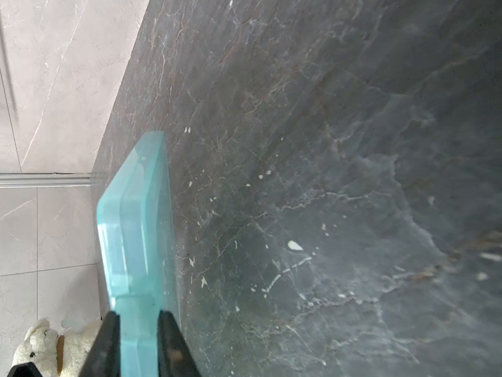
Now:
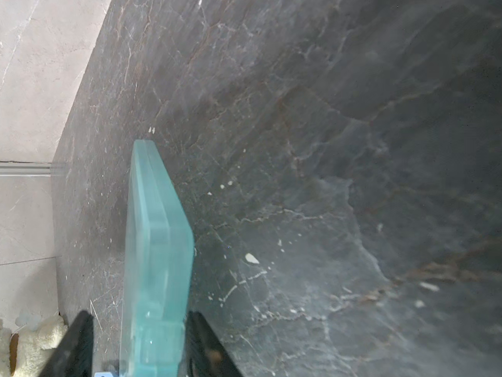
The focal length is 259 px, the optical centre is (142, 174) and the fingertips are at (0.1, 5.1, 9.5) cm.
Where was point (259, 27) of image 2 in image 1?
[291, 17]
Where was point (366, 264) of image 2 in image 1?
[419, 239]
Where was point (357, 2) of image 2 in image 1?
out of view
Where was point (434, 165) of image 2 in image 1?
[487, 130]
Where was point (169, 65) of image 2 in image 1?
[203, 66]
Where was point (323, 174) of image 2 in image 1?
[366, 153]
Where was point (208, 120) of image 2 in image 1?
[243, 113]
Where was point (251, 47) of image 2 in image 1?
[284, 38]
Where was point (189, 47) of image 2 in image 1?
[221, 47]
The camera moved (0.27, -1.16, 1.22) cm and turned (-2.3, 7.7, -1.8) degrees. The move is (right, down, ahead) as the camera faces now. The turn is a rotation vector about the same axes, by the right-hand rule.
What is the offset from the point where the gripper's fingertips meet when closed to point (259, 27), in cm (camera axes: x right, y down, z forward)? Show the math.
Match in image 1: (291, 17)
Lens distortion: small
Without the rotation = (291, 17) rotated by (2.3, -7.7, 1.8) degrees = (255, 18)
Parallax in y = 18 − 27 = -9 px, too small to triangulate
Estimated depth ≈ 15.5 cm
Right of the camera ≈ 7.0 cm
Down from the camera ≈ -8.2 cm
From the fingertips = (right, down, depth) − fingertips = (7.0, -8.2, 15.5) − (0.1, 5.1, 9.5) = (6.9, -13.3, 6.0) cm
Between the fingers? no
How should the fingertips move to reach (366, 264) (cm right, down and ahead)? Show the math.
Match in image 1: (419, 239)
Lens distortion: small
Without the rotation = (419, 239) rotated by (2.3, -7.7, 1.8) degrees = (350, 228)
Parallax in y = 228 − 264 = -36 px
Pixels from centre = 228 − 174 = 54 px
Depth = (focal length × move down − pixels from centre × move ahead) ÷ parallax = (259 × (-1.16) − 54 × 1.22) ÷ (-36) = (-300.44 − 65.88) ÷ (-36) = -366.32 ÷ (-36) = 10.2 cm
Right of the camera ≈ 8.9 cm
Down from the camera ≈ 3.3 cm
From the fingertips = (right, down, depth) − fingertips = (8.9, 3.3, 10.2) − (0.1, 5.1, 9.5) = (8.8, -1.8, 0.7) cm
Between the fingers? no
